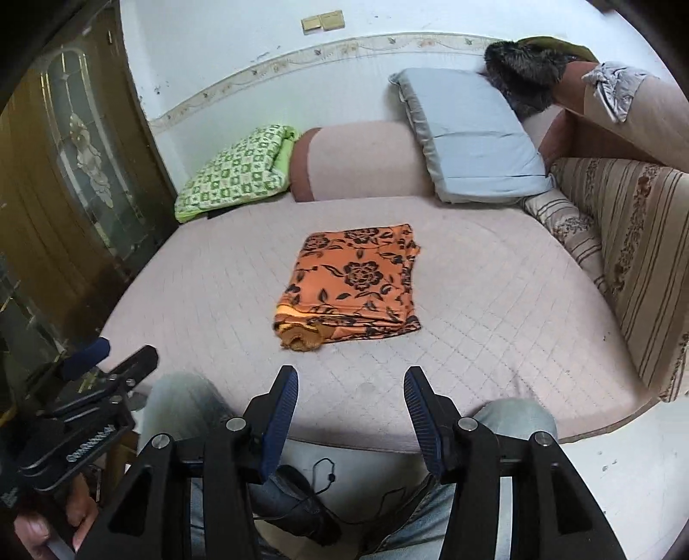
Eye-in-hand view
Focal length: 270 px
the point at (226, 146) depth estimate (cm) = 105
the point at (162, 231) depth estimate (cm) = 117
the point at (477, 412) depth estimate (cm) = 31
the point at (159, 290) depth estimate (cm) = 66
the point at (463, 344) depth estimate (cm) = 39
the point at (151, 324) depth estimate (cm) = 56
